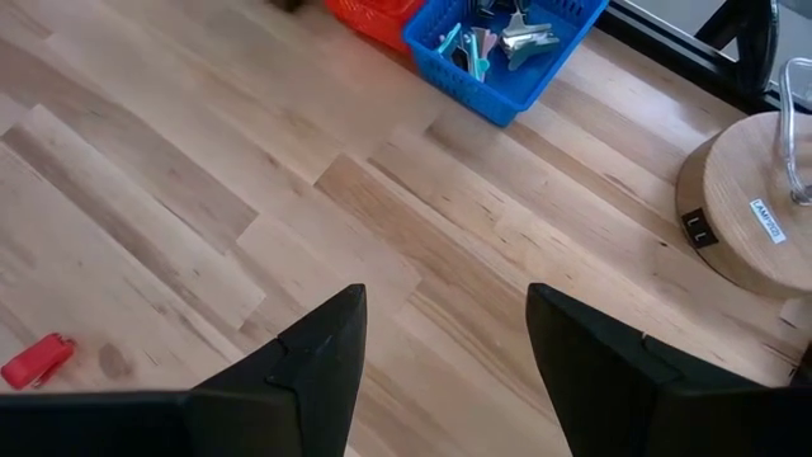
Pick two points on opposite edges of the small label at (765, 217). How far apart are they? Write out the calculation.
Real size ≈ 3.4 cm
Edge pixels: (753, 199), (781, 241)
Size in the image = √((781 - 753)² + (241 - 199)²) = 50 px
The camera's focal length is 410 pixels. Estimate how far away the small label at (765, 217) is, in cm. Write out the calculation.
Distance from the camera = focal length × real size / size in the image = 410 × 3.4 / 50 = 27.9 cm
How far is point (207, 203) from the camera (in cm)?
33.7
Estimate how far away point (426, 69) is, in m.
0.337
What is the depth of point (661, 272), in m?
0.317
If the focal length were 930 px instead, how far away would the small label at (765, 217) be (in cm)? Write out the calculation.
Distance from the camera = focal length × real size / size in the image = 930 × 3.4 / 50 = 63.2 cm
